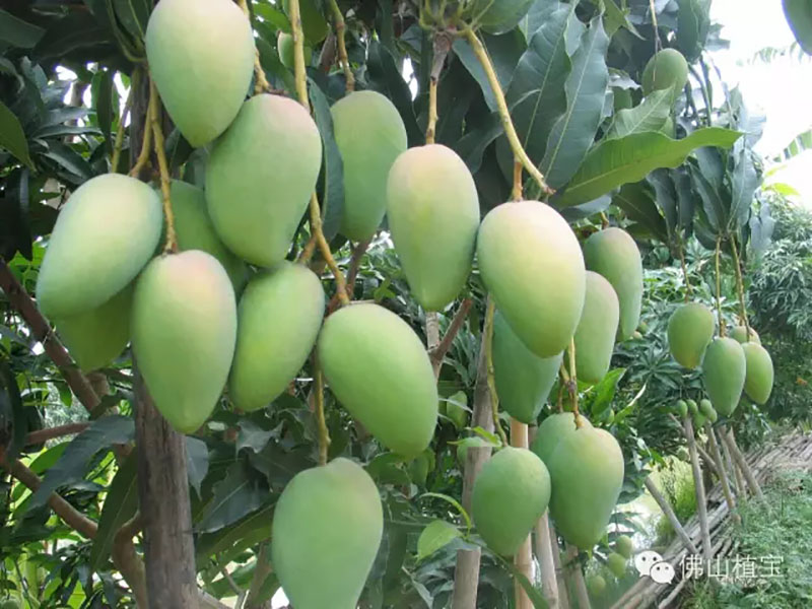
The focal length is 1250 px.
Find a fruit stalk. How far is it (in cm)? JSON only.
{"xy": [503, 109], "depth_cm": 96.0}
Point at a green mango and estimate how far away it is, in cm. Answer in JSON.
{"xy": [185, 335], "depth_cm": 83.2}
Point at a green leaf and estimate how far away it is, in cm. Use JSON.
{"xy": [636, 159], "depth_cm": 105.4}
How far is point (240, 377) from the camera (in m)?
0.87
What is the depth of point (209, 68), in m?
0.86
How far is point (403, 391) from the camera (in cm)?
87.8
